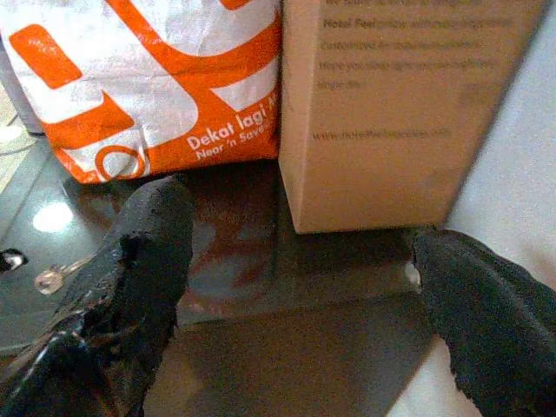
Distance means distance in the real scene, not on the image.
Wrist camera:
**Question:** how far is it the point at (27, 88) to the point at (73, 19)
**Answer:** 4.3 inches.

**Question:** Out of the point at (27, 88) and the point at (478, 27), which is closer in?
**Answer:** The point at (478, 27).

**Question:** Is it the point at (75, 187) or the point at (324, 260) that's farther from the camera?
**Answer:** The point at (75, 187).

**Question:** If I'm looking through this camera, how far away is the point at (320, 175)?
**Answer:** 13.1 inches.

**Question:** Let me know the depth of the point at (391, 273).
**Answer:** 13.7 inches.

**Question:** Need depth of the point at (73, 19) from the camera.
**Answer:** 13.0 inches.

